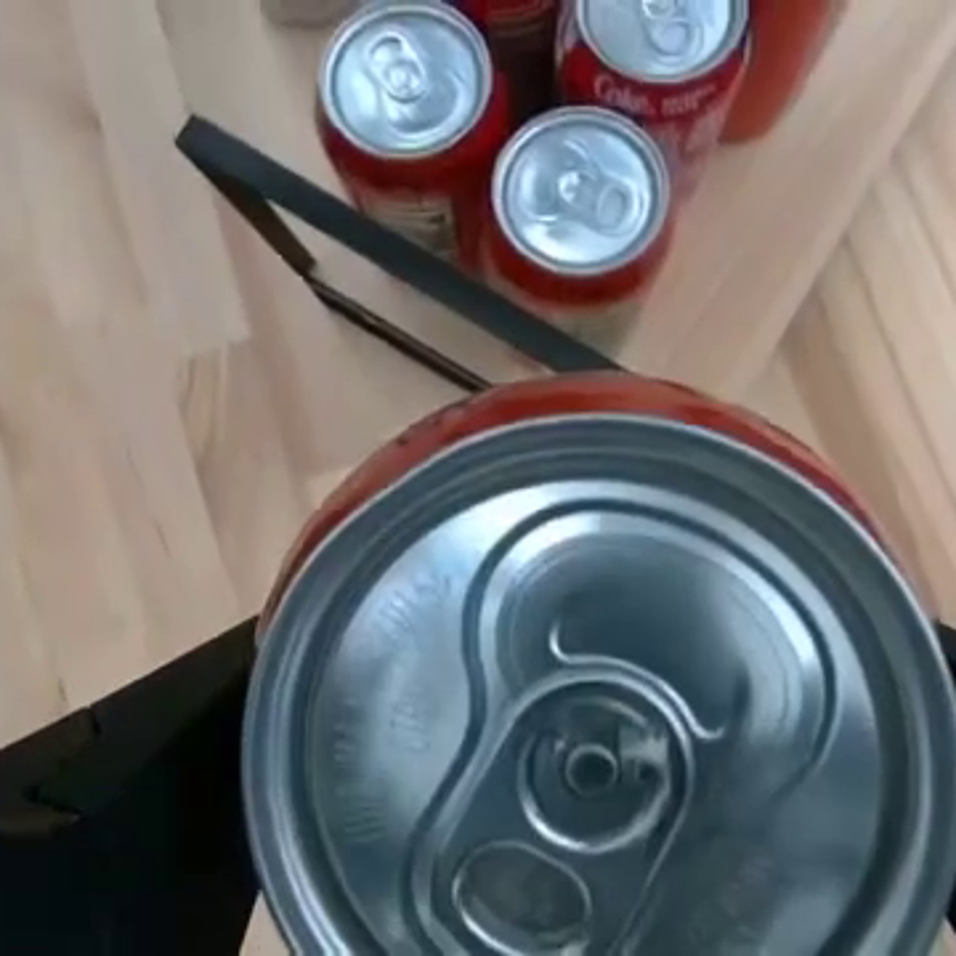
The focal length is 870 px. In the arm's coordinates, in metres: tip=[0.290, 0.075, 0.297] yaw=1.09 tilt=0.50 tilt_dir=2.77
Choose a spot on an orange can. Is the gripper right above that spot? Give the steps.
Orange can: at (601, 705)
Going straight down, the gripper lands at: (594, 630)
Gap right in the image ≈ 0.000 m
Gap up in the image ≈ -0.006 m
Image right, in the arm's axes = (cos(yaw), sin(yaw)) = (cos(1.09), sin(1.09)) = (0.462, 0.887)
Image up, in the arm's axes = (-sin(yaw), cos(yaw)) = (-0.887, 0.462)
Move = gap right * image right + gap up * image up = 0.000 * (0.462, 0.887) + (-0.006) * (-0.887, 0.462) = (0.005, -0.003) m
Goal = tip + move = (0.290, 0.075) + (0.005, -0.003) = (0.295, 0.072) m
Length of the move = sqrt(0.005^2 + (-0.003)^2) = 0.006 m
Lined up (within 0.02 m)? 0.006 < 0.02, so yes
